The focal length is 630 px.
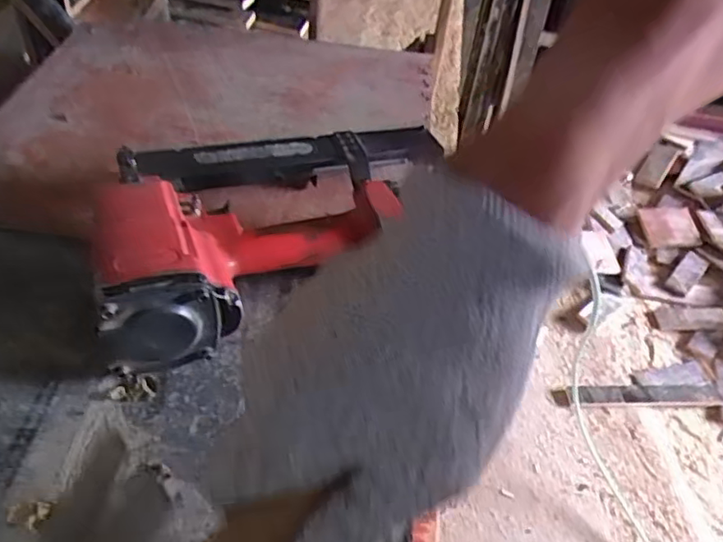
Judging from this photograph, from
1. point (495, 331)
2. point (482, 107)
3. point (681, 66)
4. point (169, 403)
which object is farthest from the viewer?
point (482, 107)

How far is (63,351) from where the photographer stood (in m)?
0.45

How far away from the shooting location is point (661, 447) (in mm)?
1466

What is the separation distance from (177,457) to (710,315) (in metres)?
1.79

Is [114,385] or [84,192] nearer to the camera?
[114,385]

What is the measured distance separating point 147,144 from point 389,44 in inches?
30.29

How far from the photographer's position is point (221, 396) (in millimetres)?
439

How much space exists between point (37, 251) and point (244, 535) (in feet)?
1.35

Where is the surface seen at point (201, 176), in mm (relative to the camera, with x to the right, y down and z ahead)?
(-137, -81, 542)

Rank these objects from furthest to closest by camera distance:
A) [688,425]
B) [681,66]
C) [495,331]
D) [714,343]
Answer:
[714,343], [688,425], [681,66], [495,331]

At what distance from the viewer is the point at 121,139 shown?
2.071ft

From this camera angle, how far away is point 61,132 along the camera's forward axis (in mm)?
631

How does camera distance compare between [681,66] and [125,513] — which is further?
[681,66]

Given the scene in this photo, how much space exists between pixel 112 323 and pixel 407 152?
333mm

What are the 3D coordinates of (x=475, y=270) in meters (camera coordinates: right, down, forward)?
(0.033, 0.000, 0.183)

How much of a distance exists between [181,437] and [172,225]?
0.486 ft

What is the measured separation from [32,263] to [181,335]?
0.17m

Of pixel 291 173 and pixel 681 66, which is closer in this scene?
pixel 681 66

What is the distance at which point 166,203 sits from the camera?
0.48 m

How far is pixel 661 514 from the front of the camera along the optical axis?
1.35m

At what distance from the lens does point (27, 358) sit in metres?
0.44

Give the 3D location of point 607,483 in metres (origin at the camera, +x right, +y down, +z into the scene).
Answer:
(0.533, 0.460, 1.370)

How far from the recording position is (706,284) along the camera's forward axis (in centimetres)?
187.6
